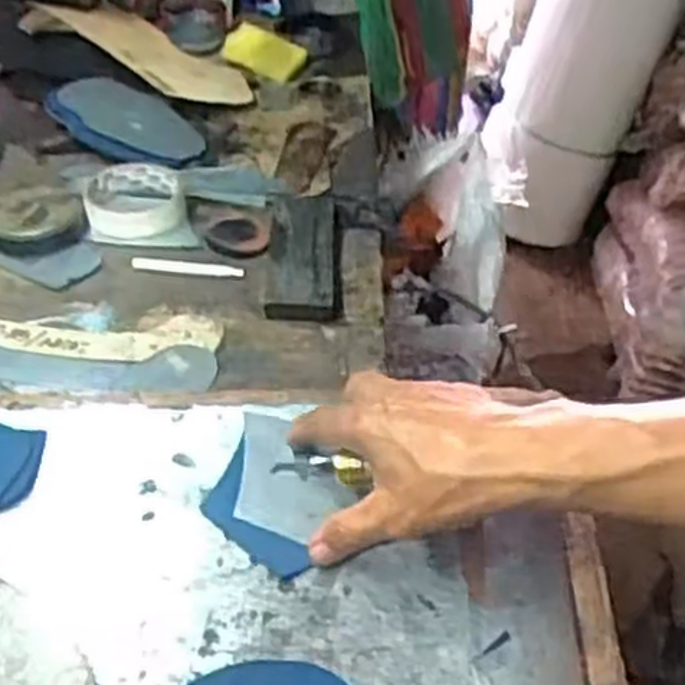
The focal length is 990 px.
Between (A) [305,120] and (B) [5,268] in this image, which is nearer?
(B) [5,268]

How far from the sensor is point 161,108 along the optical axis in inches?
39.45

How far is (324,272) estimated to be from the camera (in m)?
0.75

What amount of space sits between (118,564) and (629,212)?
75.27 inches

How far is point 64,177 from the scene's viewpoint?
3.020ft

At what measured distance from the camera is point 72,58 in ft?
3.32

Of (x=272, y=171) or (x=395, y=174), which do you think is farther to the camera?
(x=395, y=174)

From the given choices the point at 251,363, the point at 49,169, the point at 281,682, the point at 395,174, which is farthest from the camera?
the point at 395,174

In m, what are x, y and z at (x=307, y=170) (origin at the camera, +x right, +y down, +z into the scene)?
(-0.034, -0.162, 0.942)

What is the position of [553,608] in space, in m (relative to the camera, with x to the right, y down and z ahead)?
(0.107, 0.135, 0.506)

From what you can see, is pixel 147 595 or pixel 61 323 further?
pixel 61 323

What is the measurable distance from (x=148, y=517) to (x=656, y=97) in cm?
192.0

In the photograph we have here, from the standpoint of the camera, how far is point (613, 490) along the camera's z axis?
427 mm

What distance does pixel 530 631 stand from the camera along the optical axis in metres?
0.49

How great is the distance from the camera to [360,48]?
1.10 m

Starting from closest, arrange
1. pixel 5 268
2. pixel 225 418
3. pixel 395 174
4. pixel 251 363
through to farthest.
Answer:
pixel 225 418, pixel 251 363, pixel 5 268, pixel 395 174

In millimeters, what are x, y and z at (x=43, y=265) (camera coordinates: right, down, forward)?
(-237, -61, 780)

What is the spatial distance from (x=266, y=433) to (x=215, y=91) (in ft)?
1.78

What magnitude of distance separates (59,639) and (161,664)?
54 millimetres

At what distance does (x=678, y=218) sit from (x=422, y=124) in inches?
37.89

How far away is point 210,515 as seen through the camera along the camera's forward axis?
0.56 metres

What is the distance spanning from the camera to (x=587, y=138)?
7.233 feet

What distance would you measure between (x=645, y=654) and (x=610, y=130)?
47.27 inches
